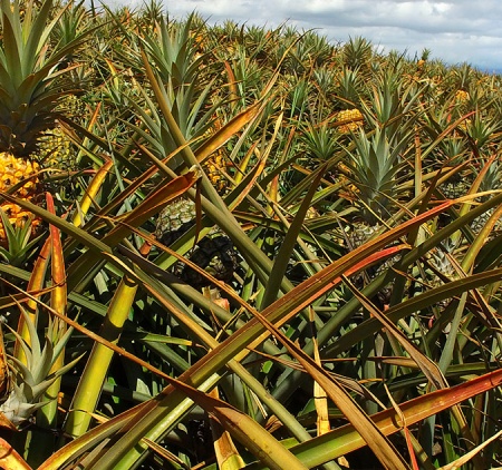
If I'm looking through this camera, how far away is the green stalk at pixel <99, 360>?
1.32 metres.

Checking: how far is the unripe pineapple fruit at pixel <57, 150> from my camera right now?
1.91 metres.

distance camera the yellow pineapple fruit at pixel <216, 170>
1.98 metres.

